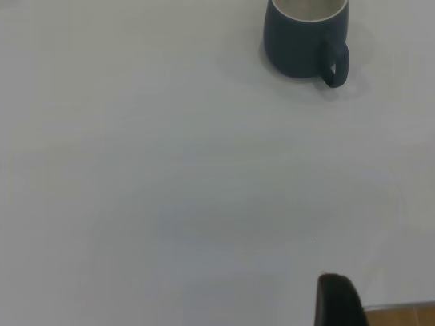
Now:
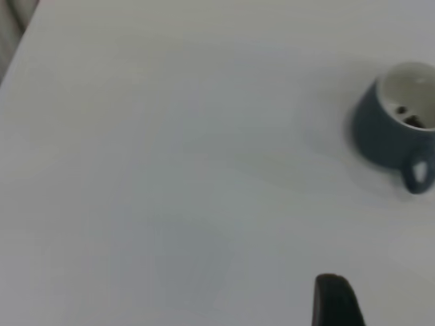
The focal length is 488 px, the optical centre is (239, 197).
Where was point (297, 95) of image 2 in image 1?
[211, 40]
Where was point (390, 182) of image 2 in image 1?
[314, 89]
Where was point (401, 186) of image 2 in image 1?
[324, 90]
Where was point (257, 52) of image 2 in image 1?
[163, 15]
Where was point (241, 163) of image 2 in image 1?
[175, 110]
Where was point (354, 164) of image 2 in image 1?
[278, 83]
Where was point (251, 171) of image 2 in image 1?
[186, 114]
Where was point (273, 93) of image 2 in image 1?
[188, 45]
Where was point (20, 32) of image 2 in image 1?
out of view
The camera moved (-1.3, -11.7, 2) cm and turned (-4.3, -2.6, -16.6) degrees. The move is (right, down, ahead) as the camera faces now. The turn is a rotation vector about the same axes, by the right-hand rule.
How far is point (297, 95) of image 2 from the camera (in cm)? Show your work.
Match in image 1: (211, 40)
Lens distortion: small
With the camera's turn undone = (211, 40) rotated by (4.3, 2.6, 16.6) degrees = (285, 1)
Parallax in y = 1 − 95 = -94 px
Pixels from centre = 1 − 197 = -196 px
Depth = (focal length × move down − pixels from centre × move ahead) / parallax = (488 × (-11.7) − (-196) × 2) / (-94) = (-5709.6 − (-392)) / (-94) = -5317.6 / (-94) = 56.6 cm
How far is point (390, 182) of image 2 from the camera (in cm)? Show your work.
Match in image 1: (314, 89)
Lens distortion: small
With the camera's turn undone = (314, 89) rotated by (4.3, 2.6, 16.6) degrees = (372, 79)
Parallax in y = 79 − 182 = -103 px
Pixels from centre = 79 − 197 = -118 px
Depth = (focal length × move down − pixels from centre × move ahead) / parallax = (488 × (-11.7) − (-118) × 2) / (-103) = (-5709.6 − (-236)) / (-103) = -5473.6 / (-103) = 53.1 cm
